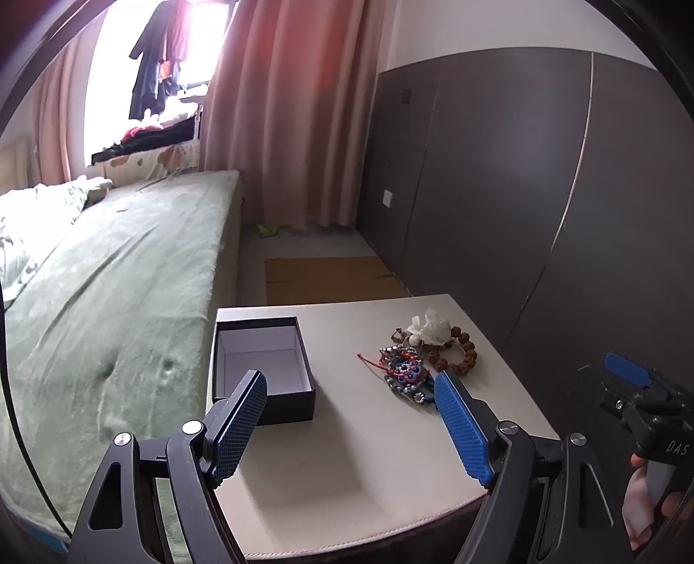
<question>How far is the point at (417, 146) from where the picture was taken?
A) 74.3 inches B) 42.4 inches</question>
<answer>B</answer>
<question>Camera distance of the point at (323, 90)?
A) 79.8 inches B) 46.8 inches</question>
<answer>B</answer>
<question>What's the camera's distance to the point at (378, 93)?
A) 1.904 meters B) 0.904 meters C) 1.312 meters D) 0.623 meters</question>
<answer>C</answer>
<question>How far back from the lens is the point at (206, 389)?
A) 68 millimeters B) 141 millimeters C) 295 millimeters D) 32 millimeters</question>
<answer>C</answer>
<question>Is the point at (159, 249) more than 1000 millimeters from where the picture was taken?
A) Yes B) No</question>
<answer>B</answer>
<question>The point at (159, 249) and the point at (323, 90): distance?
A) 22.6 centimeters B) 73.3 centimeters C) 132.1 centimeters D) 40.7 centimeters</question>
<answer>C</answer>
